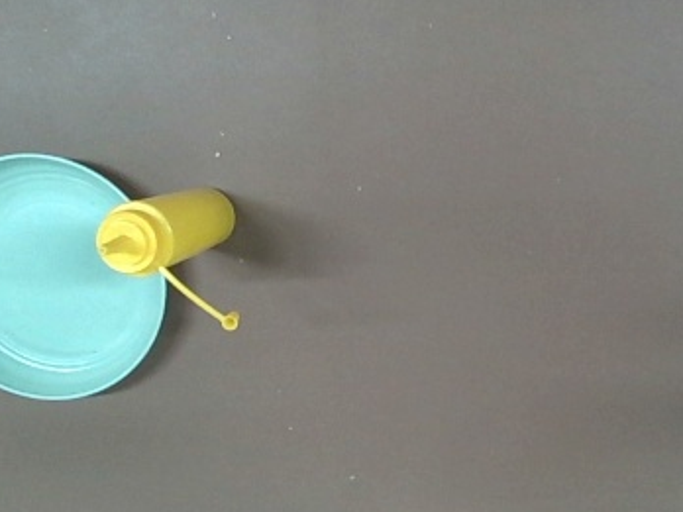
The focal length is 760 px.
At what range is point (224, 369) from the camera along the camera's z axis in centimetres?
64.9

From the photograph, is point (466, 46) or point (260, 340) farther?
point (260, 340)

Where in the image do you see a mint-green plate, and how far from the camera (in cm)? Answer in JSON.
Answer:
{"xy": [28, 279], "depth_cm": 65.4}

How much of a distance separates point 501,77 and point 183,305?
0.315 m

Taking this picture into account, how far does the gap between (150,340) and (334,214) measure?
0.582 ft

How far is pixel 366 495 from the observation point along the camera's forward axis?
65.0cm

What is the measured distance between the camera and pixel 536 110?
57.4 cm

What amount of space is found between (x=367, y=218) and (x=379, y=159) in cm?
4.7

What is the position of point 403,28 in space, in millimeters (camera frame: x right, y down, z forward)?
(48, -173, 579)

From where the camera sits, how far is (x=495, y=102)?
0.578 m

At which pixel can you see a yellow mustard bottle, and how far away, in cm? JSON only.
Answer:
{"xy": [165, 234], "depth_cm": 48.0}

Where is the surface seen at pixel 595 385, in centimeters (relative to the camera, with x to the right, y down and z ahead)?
(20.9, 10.7, 60.3)

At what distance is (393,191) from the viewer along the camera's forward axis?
1.971 ft

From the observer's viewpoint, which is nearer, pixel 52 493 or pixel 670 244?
pixel 670 244

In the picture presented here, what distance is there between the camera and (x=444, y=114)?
23.04 inches

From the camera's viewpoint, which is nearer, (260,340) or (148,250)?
(148,250)

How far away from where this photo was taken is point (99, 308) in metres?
0.649

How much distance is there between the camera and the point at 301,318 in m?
0.631

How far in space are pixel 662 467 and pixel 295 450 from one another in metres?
0.311
